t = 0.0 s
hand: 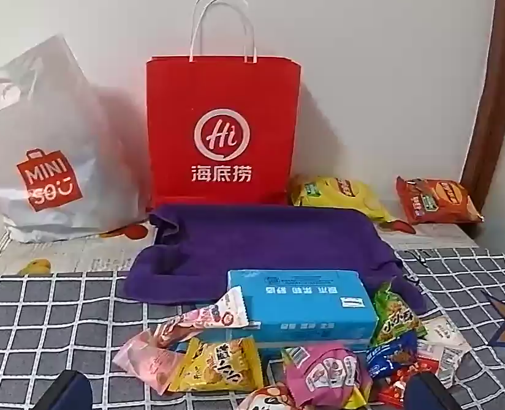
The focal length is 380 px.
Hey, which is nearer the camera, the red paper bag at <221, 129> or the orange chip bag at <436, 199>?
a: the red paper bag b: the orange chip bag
a
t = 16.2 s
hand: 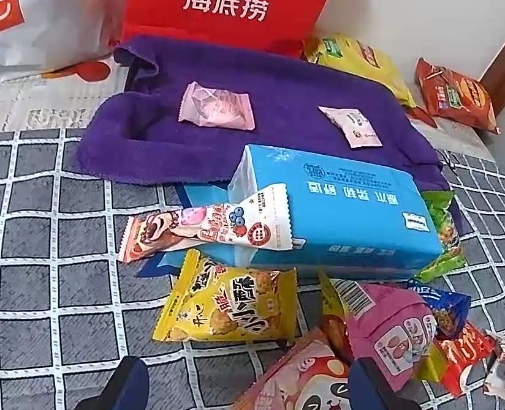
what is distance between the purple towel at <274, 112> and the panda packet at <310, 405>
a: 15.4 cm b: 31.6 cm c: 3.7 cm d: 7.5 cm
b
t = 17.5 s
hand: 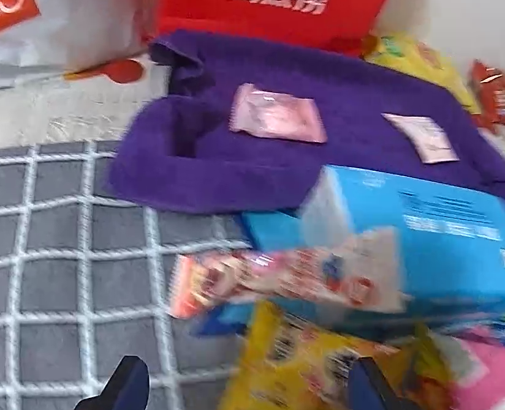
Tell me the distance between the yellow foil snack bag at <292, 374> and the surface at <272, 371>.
1.1 cm
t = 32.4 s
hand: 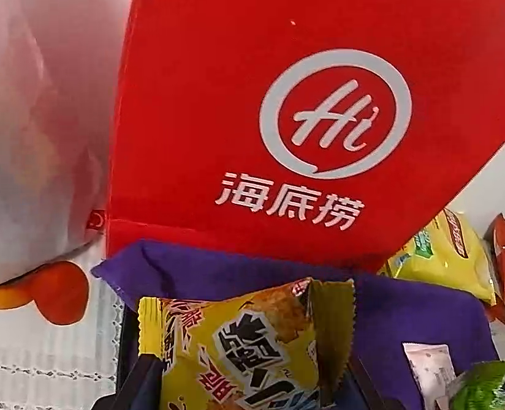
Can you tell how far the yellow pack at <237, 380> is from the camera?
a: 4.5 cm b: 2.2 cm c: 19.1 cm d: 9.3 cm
d
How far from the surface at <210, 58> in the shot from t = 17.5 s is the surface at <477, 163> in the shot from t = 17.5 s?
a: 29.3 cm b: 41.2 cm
a
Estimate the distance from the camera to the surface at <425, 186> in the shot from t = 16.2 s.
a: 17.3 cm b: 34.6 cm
b
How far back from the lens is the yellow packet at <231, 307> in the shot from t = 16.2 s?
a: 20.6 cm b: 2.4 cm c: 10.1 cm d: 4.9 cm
a
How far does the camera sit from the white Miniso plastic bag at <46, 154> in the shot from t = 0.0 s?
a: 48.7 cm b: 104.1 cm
a
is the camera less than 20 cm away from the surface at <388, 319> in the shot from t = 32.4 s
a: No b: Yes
a
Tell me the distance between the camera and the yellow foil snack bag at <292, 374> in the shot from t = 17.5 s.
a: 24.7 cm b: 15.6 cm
b
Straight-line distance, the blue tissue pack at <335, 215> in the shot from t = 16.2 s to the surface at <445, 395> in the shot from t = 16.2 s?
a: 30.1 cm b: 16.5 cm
b
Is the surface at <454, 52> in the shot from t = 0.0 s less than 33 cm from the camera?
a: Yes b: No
b
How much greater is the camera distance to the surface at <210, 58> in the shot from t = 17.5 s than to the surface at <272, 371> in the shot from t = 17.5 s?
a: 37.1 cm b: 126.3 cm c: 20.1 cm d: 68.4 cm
c
